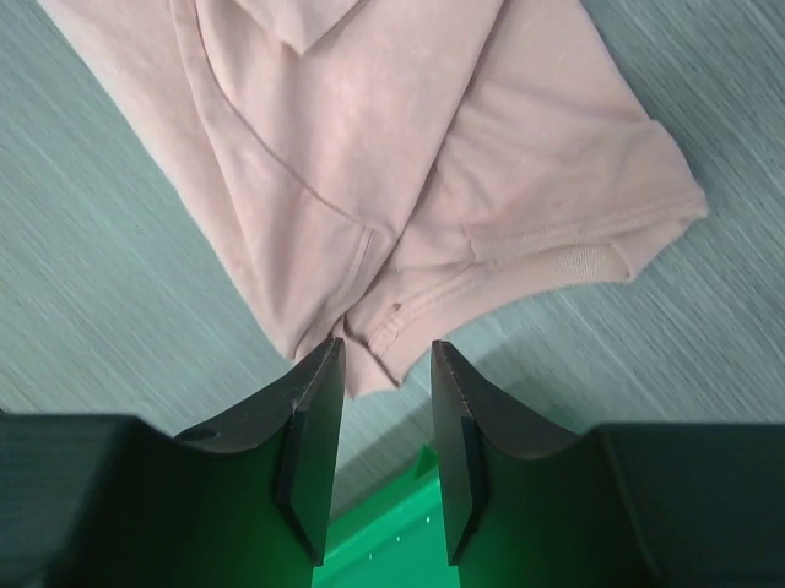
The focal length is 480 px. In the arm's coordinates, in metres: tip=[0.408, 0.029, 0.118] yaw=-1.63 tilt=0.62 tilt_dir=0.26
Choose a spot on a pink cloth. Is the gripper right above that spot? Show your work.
Pink cloth: at (394, 168)
Going straight down, the gripper lands at: (434, 271)
Error right in the image ≈ -0.020 m
Error up in the image ≈ 0.052 m
Image right, in the arm's axes = (cos(yaw), sin(yaw)) = (cos(-1.63), sin(-1.63)) = (-0.059, -0.998)
Image up, in the arm's axes = (-sin(yaw), cos(yaw)) = (0.998, -0.059)
Move = error right * image right + error up * image up = -0.020 * (-0.059, -0.998) + 0.052 * (0.998, -0.059) = (0.053, 0.017) m
Target = tip + move = (0.408, 0.029) + (0.053, 0.017) = (0.461, 0.046) m
Distance to move = sqrt(0.053^2 + 0.017^2) = 0.056 m
Lined up (within 0.02 m)? 0.056 >= 0.02, so no
